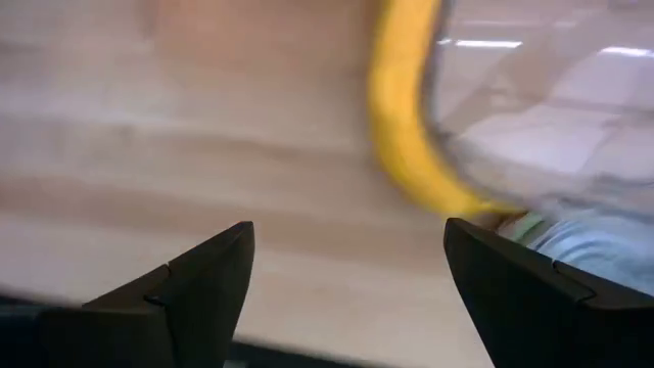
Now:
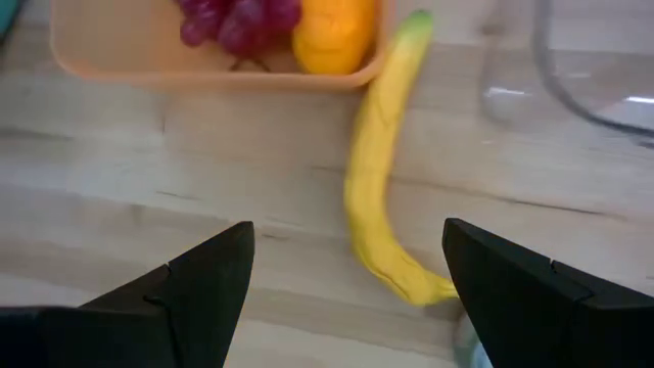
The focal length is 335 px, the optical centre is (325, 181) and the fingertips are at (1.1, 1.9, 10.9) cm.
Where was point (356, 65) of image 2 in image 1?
out of view
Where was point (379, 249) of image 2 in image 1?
[410, 156]
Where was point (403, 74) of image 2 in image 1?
out of view
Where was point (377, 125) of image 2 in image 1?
[409, 5]
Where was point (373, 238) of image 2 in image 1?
[404, 141]
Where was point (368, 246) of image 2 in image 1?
[397, 151]
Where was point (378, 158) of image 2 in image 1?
[409, 42]
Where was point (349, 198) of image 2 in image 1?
[375, 94]
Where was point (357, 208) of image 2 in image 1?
[384, 104]
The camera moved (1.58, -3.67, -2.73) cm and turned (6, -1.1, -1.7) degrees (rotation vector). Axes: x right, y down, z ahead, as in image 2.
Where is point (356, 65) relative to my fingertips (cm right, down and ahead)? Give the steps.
Match in image 1: out of view, so can't triangulate
Depth: about 20.6 cm
Right of the camera = (x - centre x) * depth / focal length = (356 - 325) * 20.6 / 335 = 1.9 cm
Down from the camera = (y - centre y) * depth / focal length = (65 - 181) * 20.6 / 335 = -7.1 cm
From the fingertips = (right, down, depth) - fingertips = (1.9, -7.1, 20.6) - (1.1, 1.9, 10.9) = (0.8, -9.0, 9.7) cm
Would the fingertips close on that exact spot? no
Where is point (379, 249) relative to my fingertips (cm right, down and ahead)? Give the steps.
Match in image 1: (410, 156)
Lens distortion: small
With the camera's turn undone = (410, 156) rotated by (-6, 1.1, 1.7) degrees = (417, 194)
Shift in y = 194 - 249 = -55 px
Pixels from centre = 194 - 181 = 13 px
Depth = (focal length * move down - pixels from centre * move ahead) / shift = (335 * (-3.67) - 13 * (-2.73)) / (-55) = (-1229.45 - (-35.49)) / (-55) = -1193.96 / (-55) = 21.7 cm
Right of the camera = (x - centre x) * depth / focal length = (379 - 325) * 21.7 / 335 = 3.5 cm
Down from the camera = (y - centre y) * depth / focal length = (249 - 181) * 21.7 / 335 = 4.4 cm
From the fingertips = (right, down, depth) - fingertips = (3.5, 4.4, 21.7) - (1.1, 1.9, 10.9) = (2.4, 2.5, 10.8) cm
Would the fingertips close on that exact spot? no
